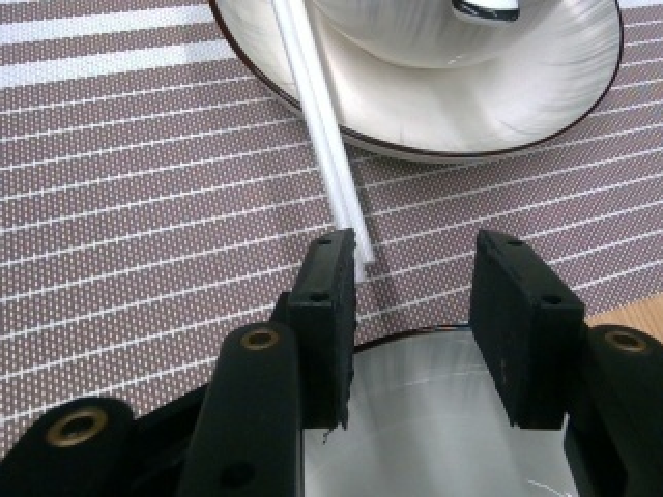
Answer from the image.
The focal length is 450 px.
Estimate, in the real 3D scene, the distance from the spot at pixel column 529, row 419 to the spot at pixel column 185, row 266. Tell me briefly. Just about 12.7 centimeters.
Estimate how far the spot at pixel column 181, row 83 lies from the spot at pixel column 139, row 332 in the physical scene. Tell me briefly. Somewhere around 10.5 centimeters.
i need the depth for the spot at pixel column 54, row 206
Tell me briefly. Maybe 17.0 centimeters.
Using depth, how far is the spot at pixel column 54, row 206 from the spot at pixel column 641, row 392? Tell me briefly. roughly 18.4 centimeters
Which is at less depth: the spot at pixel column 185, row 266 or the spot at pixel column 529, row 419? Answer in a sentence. Pretty sure it's the spot at pixel column 529, row 419.
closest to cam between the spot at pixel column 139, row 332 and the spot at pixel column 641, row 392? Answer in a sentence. Pretty sure it's the spot at pixel column 641, row 392.
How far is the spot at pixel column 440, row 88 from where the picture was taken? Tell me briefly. Roughly 19.7 centimeters from the viewpoint.
